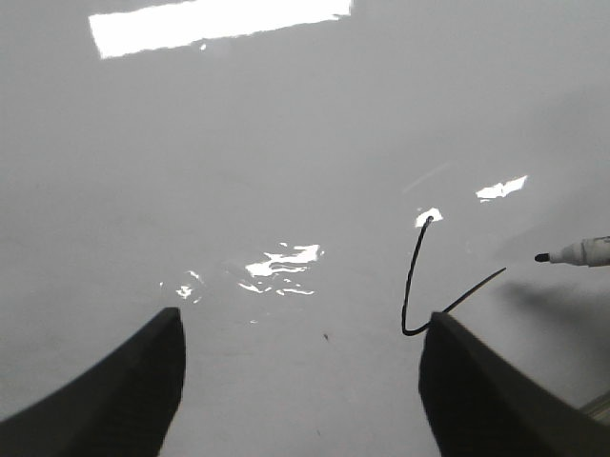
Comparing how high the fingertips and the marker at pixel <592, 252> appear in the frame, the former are lower.
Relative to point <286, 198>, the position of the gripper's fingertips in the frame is lower.
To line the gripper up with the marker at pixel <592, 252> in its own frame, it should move 14.3 centimeters right and 3.0 centimeters down.
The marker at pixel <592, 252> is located 18.4 centimeters from the end effector's fingertips.
